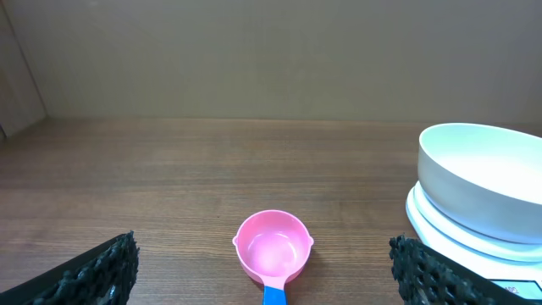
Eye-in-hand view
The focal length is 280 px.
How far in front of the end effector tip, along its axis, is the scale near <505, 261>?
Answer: about 0.12 metres
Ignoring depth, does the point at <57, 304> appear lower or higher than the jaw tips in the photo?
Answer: lower
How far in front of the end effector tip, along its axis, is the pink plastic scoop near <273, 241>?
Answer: about 0.16 metres
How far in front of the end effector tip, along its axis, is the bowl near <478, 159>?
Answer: about 0.25 metres
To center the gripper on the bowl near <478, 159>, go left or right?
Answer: right
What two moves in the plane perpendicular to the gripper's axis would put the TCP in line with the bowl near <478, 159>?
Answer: right by 0.27 metres, down by 0.09 metres
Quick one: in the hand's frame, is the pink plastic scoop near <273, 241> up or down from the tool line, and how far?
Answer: down by 0.15 metres
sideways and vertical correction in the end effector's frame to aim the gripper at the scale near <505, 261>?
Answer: right by 0.23 metres, down by 0.14 metres
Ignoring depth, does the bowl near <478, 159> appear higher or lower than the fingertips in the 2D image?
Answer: higher
